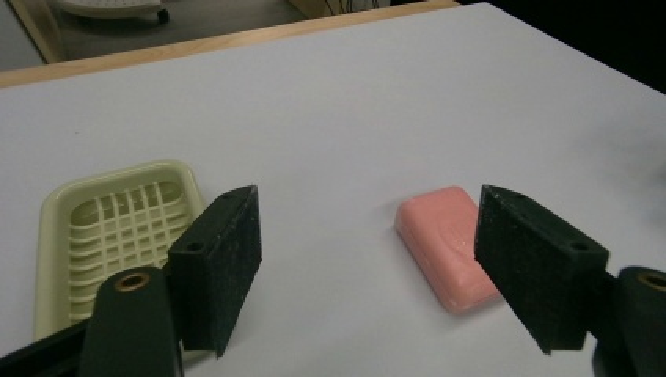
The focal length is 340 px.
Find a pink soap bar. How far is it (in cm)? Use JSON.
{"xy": [435, 219], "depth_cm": 22.1}
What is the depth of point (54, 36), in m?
1.29
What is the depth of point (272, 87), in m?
0.35
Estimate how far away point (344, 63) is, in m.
0.39
